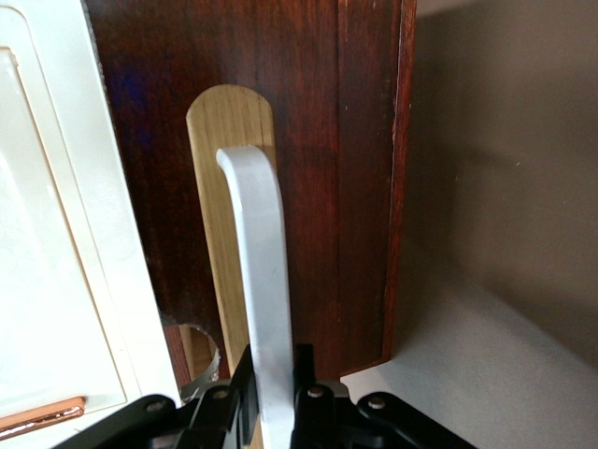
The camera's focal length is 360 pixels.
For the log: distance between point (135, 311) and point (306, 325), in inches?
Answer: My estimate is 5.7 inches.
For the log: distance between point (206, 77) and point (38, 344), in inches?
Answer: My estimate is 8.9 inches.
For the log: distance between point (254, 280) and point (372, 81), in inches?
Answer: My estimate is 7.7 inches.
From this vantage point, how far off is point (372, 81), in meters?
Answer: Depth: 0.260 meters.
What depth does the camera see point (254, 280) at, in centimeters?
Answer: I'd estimate 12.3 centimeters.
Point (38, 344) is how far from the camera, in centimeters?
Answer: I'd estimate 26.3 centimeters.
